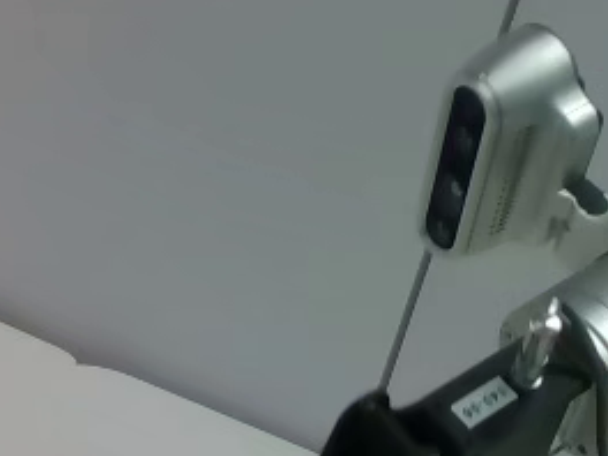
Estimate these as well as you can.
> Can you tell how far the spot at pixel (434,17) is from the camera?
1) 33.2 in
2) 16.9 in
1)
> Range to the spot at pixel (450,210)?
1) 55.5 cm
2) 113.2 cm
1)
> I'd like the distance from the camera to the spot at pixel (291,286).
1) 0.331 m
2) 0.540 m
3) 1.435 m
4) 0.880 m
4)
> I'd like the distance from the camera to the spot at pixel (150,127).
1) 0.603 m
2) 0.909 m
2)
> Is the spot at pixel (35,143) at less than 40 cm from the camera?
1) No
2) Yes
1)
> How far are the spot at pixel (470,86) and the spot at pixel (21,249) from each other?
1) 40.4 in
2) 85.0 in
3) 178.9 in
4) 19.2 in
4)
